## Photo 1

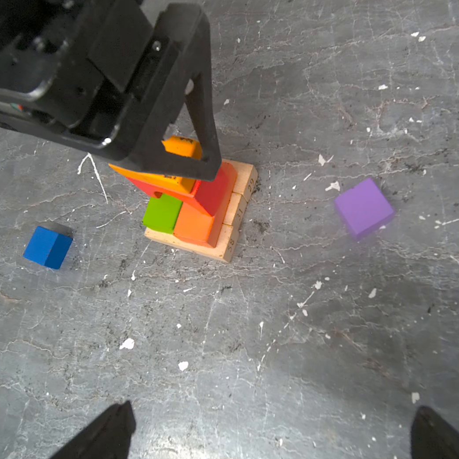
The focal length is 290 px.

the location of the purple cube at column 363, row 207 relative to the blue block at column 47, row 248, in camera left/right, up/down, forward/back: 26.1 centimetres to the right, 2.6 centimetres up and 6.2 centimetres back
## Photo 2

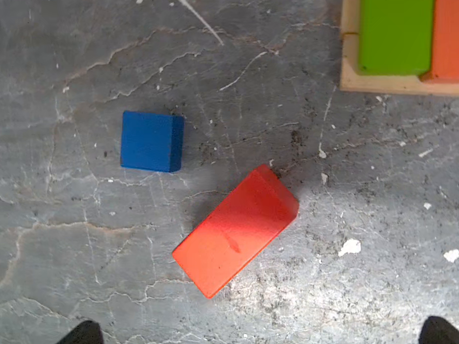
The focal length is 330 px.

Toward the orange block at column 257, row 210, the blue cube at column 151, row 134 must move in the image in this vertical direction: down.
